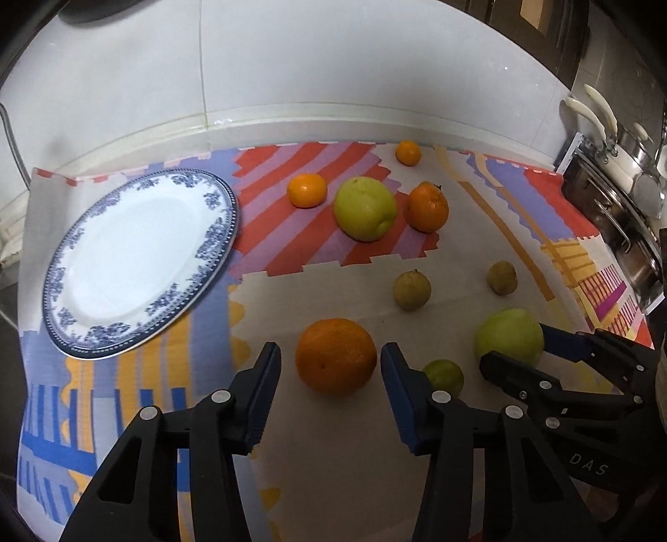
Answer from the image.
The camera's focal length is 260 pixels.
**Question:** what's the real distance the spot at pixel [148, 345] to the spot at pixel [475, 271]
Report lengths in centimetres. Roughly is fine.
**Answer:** 26

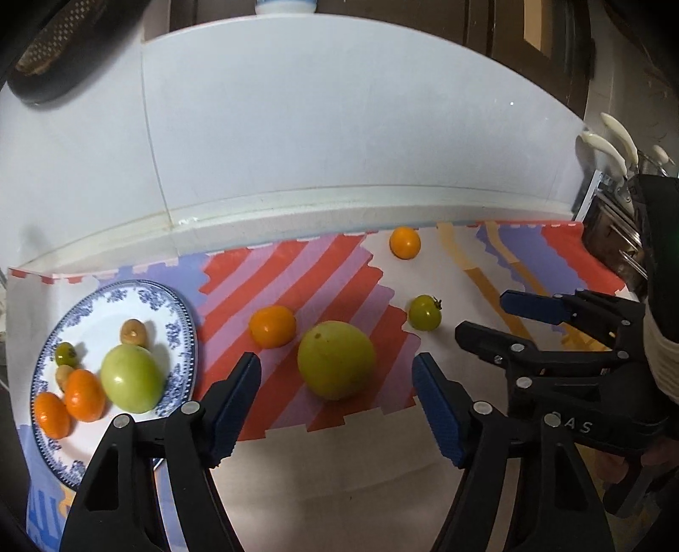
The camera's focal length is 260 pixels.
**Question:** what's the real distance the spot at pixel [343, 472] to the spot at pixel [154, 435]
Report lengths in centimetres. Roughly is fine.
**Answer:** 11

